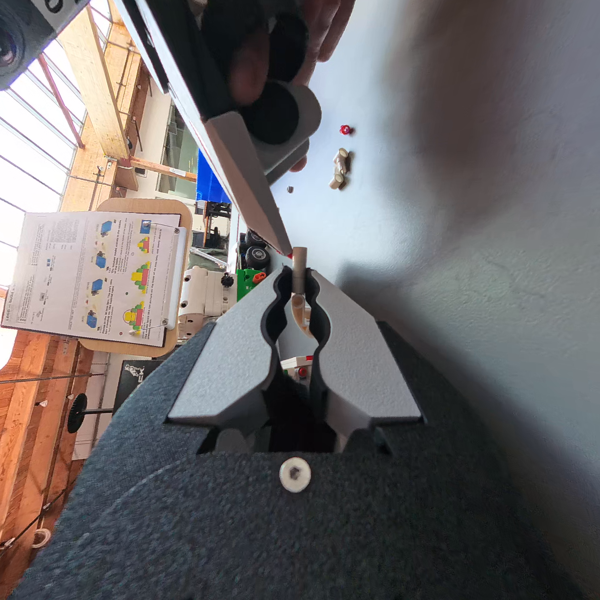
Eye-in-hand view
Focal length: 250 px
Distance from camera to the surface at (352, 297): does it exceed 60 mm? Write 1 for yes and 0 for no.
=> 1
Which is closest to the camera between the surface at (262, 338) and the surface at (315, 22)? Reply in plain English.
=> I'd say the surface at (262, 338).
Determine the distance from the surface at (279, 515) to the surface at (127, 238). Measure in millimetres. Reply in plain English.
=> It comes to 658 mm.
